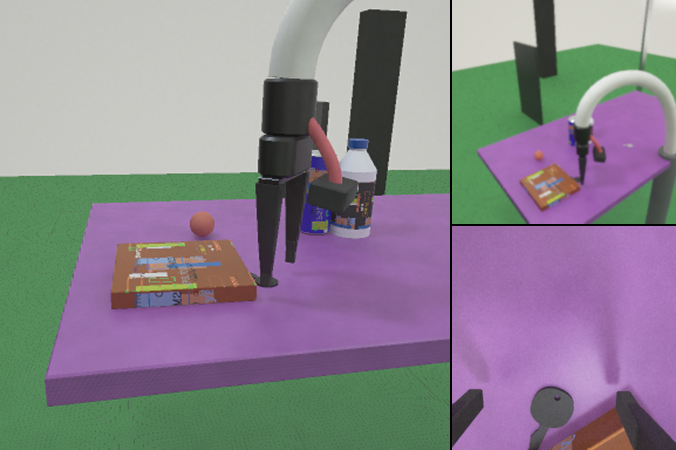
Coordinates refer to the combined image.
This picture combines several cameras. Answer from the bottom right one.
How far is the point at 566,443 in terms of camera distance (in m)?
0.122

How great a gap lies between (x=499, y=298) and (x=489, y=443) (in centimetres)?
10.1

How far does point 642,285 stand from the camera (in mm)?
105

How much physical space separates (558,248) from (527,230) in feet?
0.065

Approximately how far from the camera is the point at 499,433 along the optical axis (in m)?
0.129

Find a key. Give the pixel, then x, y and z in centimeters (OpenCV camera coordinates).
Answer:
(549, 413), at (-1.0, 4.9, 12.1)

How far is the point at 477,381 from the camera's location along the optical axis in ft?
0.396

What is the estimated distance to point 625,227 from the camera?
99 mm

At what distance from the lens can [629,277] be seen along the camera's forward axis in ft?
0.343

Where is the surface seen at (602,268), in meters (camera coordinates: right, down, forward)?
(0.022, -0.041, 0.104)

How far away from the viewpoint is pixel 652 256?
0.102 m

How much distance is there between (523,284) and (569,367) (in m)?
0.059

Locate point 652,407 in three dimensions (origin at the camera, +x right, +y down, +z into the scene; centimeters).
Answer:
(6.0, 4.7, 12.2)

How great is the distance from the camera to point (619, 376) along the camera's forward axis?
0.118 metres
